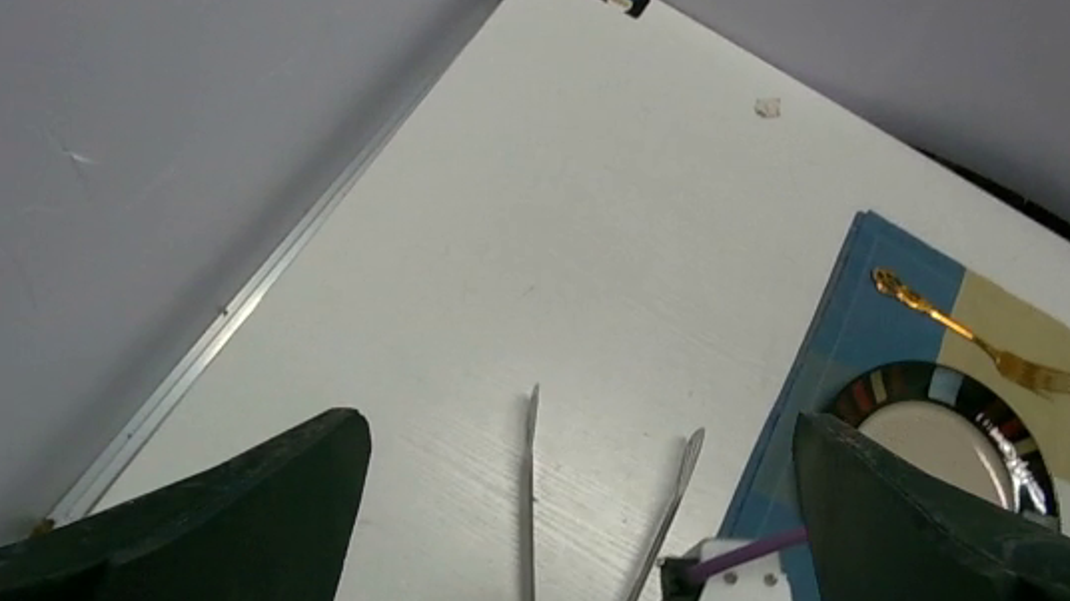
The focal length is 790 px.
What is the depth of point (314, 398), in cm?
57.0
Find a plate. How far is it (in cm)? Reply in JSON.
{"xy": [933, 414], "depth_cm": 66.3}
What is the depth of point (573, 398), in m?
0.61
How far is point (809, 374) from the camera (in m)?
0.66
